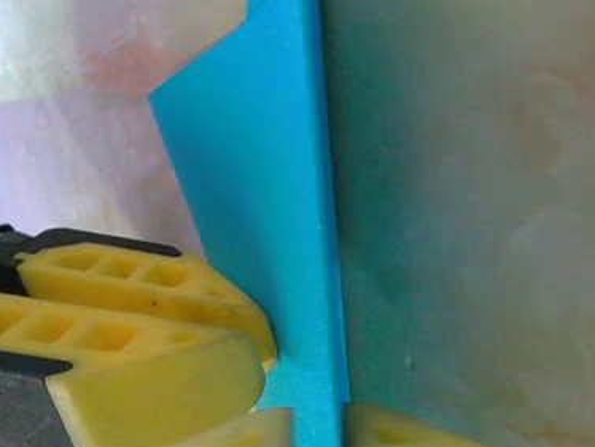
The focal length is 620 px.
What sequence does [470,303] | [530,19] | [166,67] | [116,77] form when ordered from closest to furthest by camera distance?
[530,19], [470,303], [166,67], [116,77]

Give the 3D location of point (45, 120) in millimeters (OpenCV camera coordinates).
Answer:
(-116, -48, 284)

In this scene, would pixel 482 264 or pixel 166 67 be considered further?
pixel 166 67

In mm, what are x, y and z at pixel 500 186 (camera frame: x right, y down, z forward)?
(26, -5, 78)

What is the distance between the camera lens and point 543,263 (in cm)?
7.6

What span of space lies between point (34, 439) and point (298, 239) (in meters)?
0.059

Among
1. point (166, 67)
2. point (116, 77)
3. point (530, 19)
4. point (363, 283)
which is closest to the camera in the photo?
point (530, 19)

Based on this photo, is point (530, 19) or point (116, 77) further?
point (116, 77)

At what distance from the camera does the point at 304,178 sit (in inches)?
4.26

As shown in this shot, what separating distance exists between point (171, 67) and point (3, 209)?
1.352 feet

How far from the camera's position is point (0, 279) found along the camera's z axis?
0.494 ft

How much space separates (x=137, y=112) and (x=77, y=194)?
0.108 meters

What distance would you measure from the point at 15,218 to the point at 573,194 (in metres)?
0.465

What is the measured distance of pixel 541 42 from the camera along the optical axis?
67 millimetres

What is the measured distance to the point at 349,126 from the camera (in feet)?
0.327

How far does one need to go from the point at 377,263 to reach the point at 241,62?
46 millimetres

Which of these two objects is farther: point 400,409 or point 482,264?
point 400,409

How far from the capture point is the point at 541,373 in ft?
0.267

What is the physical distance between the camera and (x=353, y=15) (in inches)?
3.57

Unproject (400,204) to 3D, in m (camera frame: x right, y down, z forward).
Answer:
(0.016, -0.003, 0.095)

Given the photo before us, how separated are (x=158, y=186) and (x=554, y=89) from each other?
5.28 inches

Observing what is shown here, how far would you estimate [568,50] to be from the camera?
64mm

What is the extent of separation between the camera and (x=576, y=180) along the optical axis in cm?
6.9
